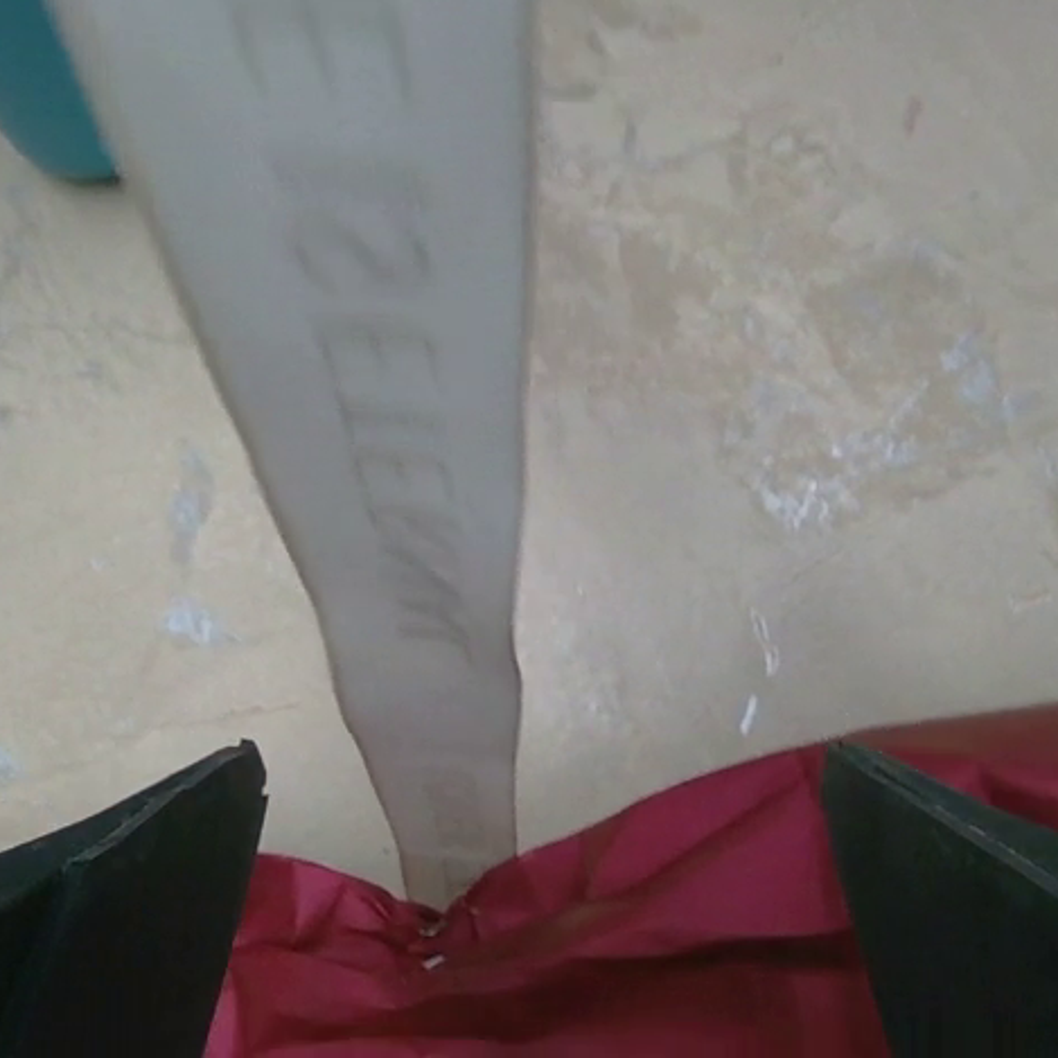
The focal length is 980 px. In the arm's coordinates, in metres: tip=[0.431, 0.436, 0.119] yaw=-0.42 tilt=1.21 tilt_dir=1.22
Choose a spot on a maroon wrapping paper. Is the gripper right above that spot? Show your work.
Maroon wrapping paper: pixel (655, 939)
Where the gripper would land: (626, 862)
Gap right in the image: about 0.013 m
Gap up in the image: about -0.023 m
Image right, in the arm's axes = (cos(yaw), sin(yaw)) = (cos(-0.42), sin(-0.42)) = (0.913, -0.408)
Image up, in the arm's axes = (-sin(yaw), cos(yaw)) = (0.408, 0.913)
Move = gap right * image right + gap up * image up = 0.013 * (0.913, -0.408) + (-0.023) * (0.408, 0.913) = (0.002, -0.026) m
Target = tip + move = (0.431, 0.436) + (0.002, -0.026) = (0.433, 0.410) m
Distance to move = sqrt(0.002^2 + (-0.026)^2) = 0.026 m
Lined up (within 0.02 m)? 0.026 >= 0.02, so no
